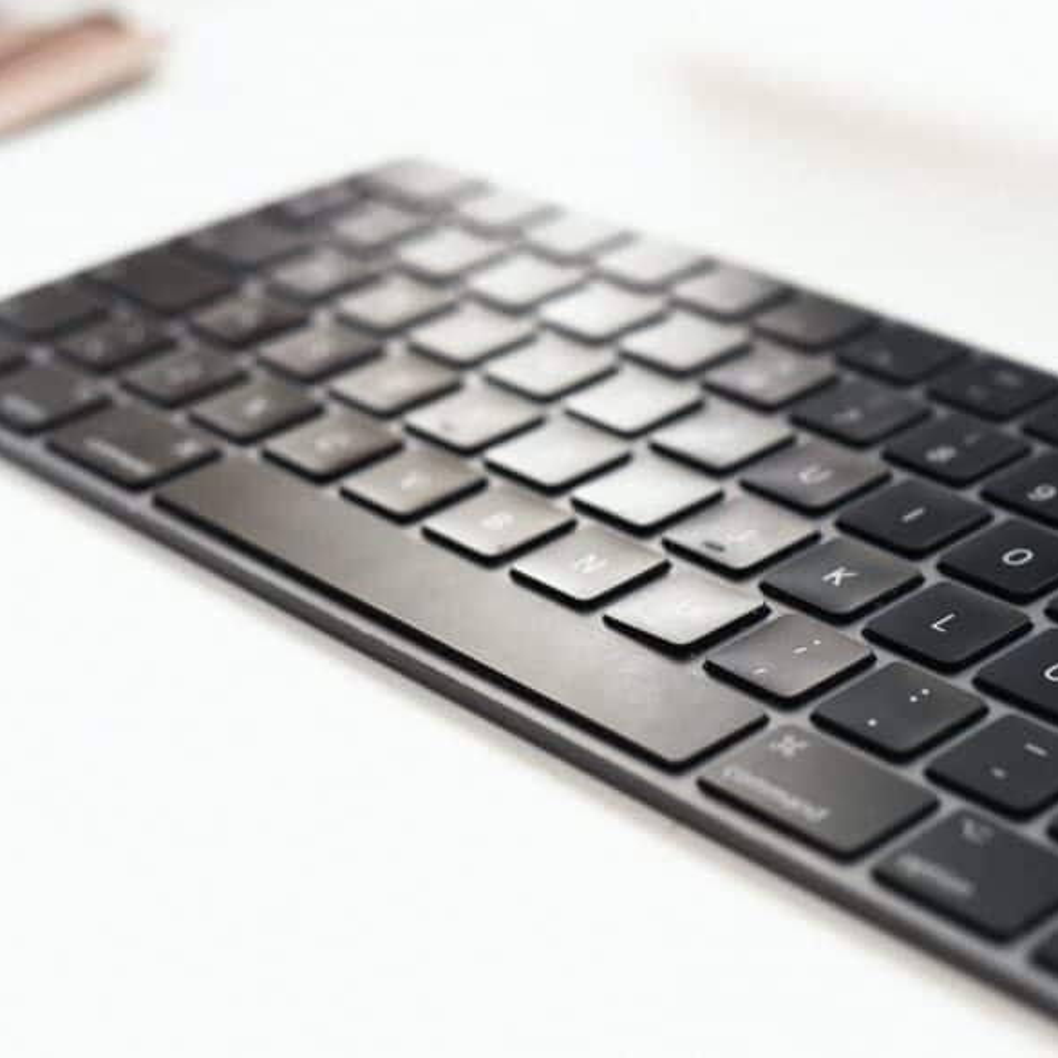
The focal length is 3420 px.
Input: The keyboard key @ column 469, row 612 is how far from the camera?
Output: roughly 17.4in
